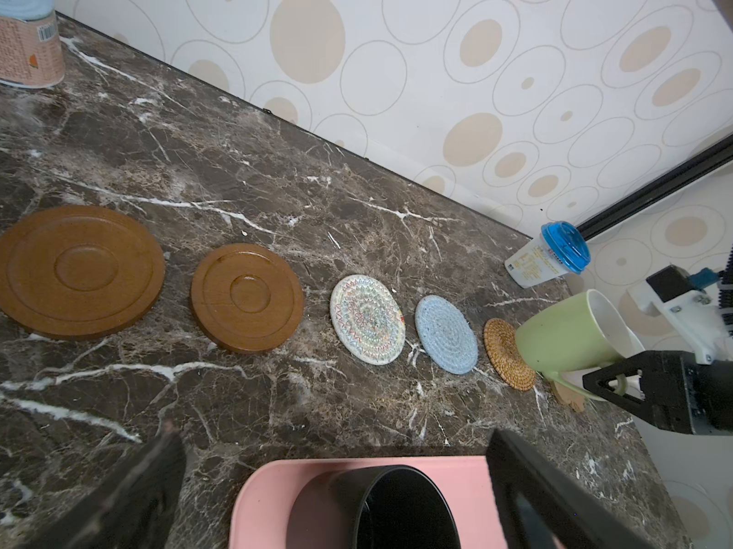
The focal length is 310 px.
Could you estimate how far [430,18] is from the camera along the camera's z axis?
433 millimetres

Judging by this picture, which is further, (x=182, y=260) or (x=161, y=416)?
(x=182, y=260)

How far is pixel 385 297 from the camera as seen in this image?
1.313 feet

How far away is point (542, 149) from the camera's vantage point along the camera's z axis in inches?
24.97

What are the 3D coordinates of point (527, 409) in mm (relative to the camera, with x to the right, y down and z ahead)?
(228, 182, 468)

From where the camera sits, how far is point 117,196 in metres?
0.268

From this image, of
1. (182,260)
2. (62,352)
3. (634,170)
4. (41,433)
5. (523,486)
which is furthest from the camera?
(634,170)

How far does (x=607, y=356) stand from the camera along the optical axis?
37.5 cm

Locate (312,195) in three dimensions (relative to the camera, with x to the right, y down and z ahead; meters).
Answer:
(-0.077, -0.103, 0.423)

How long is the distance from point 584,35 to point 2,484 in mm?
754

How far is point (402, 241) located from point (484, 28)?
0.299m

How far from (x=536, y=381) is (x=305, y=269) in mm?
407

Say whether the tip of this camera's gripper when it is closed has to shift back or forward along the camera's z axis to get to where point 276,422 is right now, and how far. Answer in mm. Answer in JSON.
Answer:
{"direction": "forward", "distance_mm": 166}

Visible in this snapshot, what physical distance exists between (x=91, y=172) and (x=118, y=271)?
0.356 feet

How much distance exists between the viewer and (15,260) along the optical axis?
0.197 metres

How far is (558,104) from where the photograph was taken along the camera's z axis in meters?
0.560

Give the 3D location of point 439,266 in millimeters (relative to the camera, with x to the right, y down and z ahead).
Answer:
(115, -13, 514)

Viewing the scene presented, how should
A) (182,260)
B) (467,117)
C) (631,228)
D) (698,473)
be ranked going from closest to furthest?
(182,260) < (467,117) < (698,473) < (631,228)

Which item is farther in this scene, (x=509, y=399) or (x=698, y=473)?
(x=698, y=473)

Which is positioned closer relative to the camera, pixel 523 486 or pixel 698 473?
pixel 523 486

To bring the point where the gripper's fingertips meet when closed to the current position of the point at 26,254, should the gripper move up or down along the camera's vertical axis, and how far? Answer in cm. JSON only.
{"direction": "up", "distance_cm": 6.5}

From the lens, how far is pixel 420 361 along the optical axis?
1.285 ft

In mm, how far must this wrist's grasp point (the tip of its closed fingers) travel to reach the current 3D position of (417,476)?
138

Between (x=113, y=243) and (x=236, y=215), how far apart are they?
0.401 ft

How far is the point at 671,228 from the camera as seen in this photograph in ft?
2.340

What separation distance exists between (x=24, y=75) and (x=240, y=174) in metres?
0.207

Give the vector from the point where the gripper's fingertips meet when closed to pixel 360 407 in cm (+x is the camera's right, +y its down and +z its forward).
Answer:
(0.2, 7.6, 21.9)
